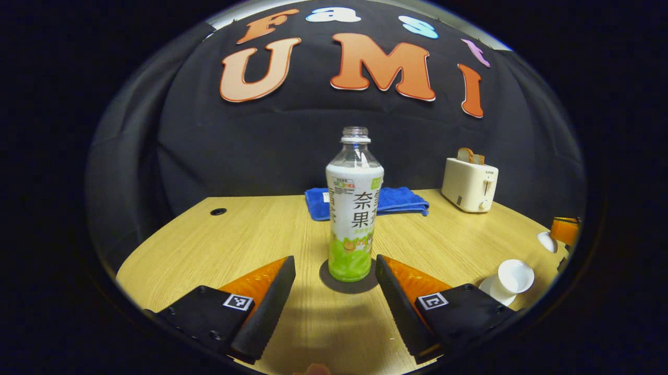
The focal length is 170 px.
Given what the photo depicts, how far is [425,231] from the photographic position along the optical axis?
32.3 cm

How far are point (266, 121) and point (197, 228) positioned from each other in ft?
1.293

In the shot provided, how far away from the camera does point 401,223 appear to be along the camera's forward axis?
361 mm

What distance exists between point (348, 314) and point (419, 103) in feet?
2.035

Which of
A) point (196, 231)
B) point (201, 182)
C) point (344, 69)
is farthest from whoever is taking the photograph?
point (201, 182)

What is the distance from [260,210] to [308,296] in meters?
0.322

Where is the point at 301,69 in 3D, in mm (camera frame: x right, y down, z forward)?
(-98, -424, 377)

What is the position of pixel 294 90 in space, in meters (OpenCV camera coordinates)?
(-0.117, -0.339, 0.406)

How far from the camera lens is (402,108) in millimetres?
435

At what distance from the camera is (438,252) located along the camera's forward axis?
24.7cm

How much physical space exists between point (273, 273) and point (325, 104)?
0.486 metres

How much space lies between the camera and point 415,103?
42.1cm

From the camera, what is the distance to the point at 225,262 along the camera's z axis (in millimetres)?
216

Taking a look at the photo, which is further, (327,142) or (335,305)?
(327,142)

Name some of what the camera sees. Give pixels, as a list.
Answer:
- water bottle (353,208)

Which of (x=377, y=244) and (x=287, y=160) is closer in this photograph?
(x=377, y=244)

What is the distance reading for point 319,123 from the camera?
458 millimetres

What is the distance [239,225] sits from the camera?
34.6cm
